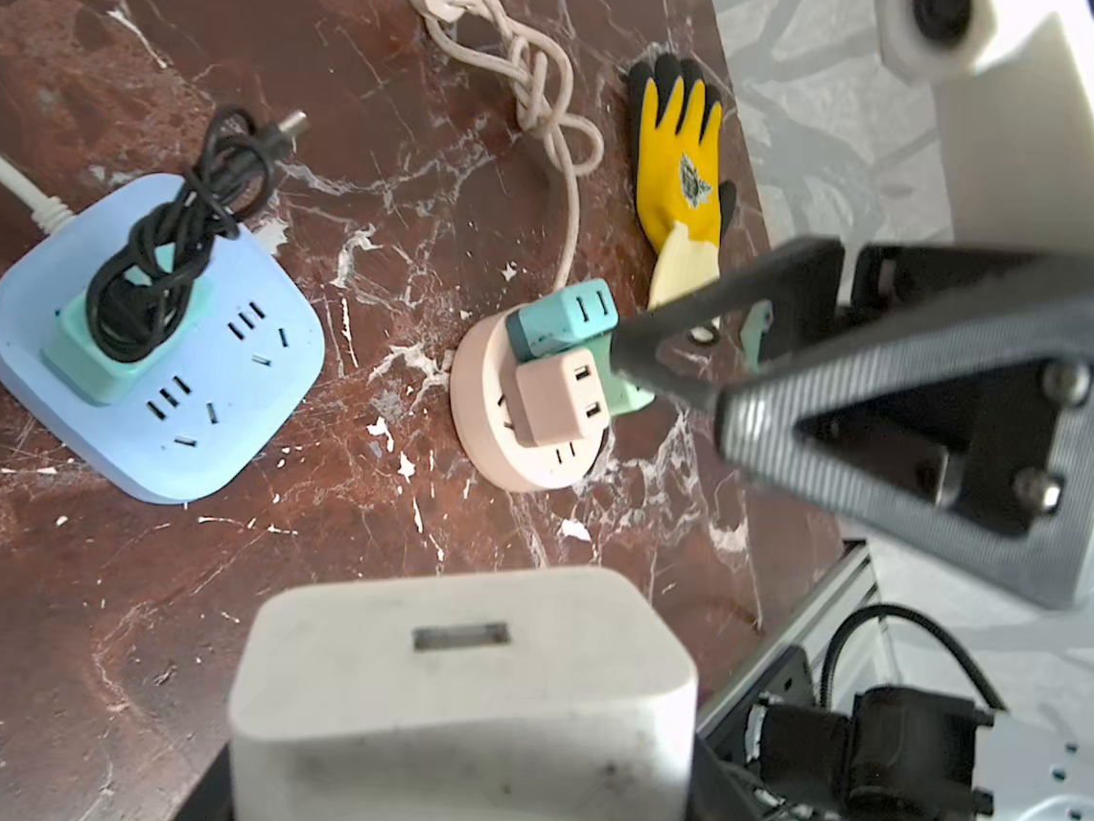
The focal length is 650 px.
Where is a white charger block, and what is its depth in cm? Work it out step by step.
Location: (465, 719)
Edge pixels: (232, 772), (688, 772)
Apparent span = 688 - 232 = 456 px
Real span: about 4.9 cm
Depth = focal length * real span / apparent span = 650 * 4.9 / 456 = 7.0 cm
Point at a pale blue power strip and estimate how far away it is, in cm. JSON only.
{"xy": [177, 435], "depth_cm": 23.2}
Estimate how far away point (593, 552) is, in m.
0.416
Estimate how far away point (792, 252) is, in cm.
20.2
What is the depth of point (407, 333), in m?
0.346
